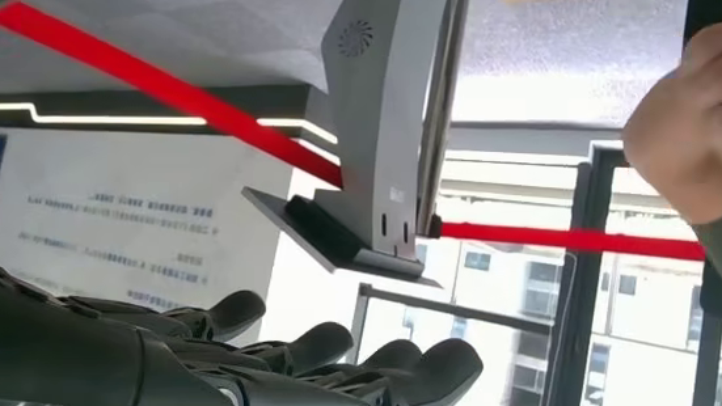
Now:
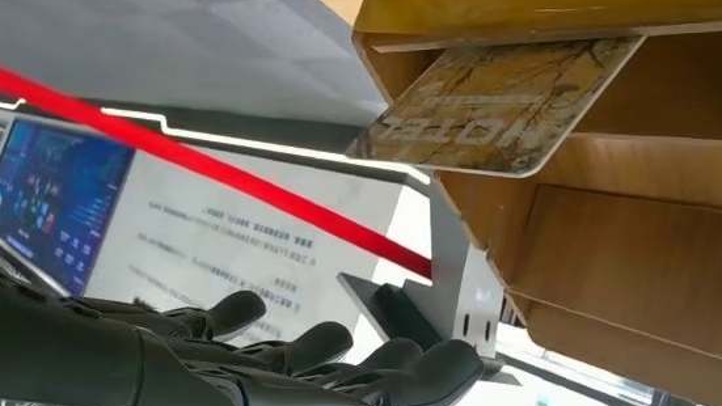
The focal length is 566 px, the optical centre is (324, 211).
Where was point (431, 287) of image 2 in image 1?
[343, 193]
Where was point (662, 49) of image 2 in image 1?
out of view
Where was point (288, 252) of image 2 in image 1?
[188, 225]
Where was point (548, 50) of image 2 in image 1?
out of view
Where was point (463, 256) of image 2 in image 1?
[371, 156]
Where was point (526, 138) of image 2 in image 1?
out of view
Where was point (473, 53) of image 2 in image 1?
out of view
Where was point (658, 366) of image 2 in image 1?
out of view
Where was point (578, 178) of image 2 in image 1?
out of view
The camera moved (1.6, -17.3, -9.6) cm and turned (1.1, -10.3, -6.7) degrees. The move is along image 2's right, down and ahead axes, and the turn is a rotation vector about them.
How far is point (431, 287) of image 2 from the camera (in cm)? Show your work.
Match in image 1: (343, 193)
Lens distortion: small
Corrected for the turn = (343, 193) rotated by (-1.1, 10.3, 6.7) degrees = (448, 212)
Parallax in y = 212 - 287 = -75 px
Pixels from centre = 212 - 211 = 1 px
Depth = (focal length * move down - pixels from centre * move ahead) / parallax = (566 * (-17.3) - 1 * (-9.6)) / (-75) = (-9791.8 - (-9.6)) / (-75) = -9782.2 / (-75) = 130.4 cm
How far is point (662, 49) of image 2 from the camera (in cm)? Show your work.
Match in image 1: out of view, so can't triangulate
Estimated depth ≈ 13.9 cm
